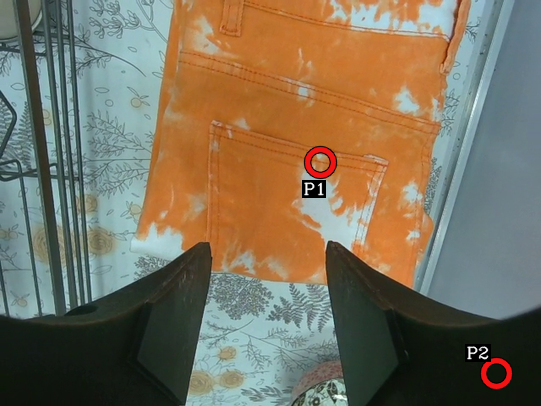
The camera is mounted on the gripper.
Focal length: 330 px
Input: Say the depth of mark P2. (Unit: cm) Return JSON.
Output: {"value_cm": 4.2}
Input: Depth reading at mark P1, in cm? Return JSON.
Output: {"value_cm": 26.9}
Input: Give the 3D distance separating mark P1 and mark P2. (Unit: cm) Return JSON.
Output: {"value_cm": 23.4}
